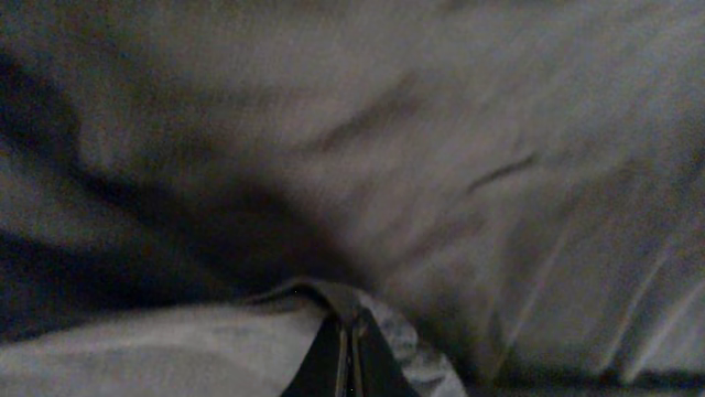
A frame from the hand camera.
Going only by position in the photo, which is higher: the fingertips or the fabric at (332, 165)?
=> The fabric at (332, 165).
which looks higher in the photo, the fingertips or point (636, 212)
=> Point (636, 212).
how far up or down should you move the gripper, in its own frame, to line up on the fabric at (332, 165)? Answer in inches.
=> Up: 1.0in.
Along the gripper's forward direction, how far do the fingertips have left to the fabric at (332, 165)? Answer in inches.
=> Approximately 2.1in.
